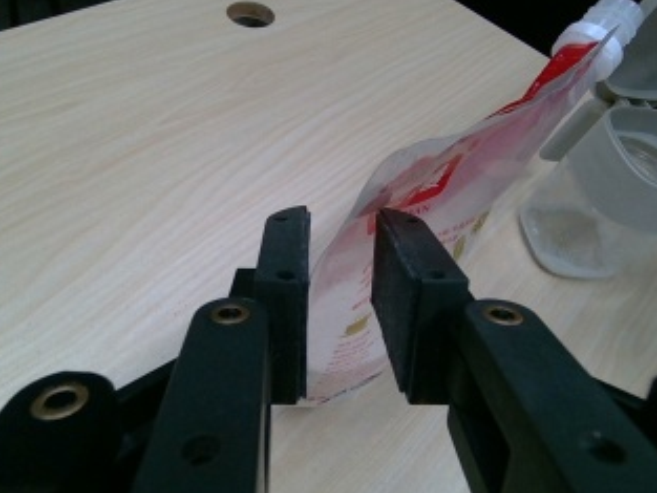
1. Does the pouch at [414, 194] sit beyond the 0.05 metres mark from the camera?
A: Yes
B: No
A
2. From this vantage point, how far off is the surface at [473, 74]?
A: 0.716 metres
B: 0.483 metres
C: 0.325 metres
B
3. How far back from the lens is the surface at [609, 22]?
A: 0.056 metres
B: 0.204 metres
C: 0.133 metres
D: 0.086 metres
C
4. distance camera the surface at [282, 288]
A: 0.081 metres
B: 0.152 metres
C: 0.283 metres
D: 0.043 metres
A
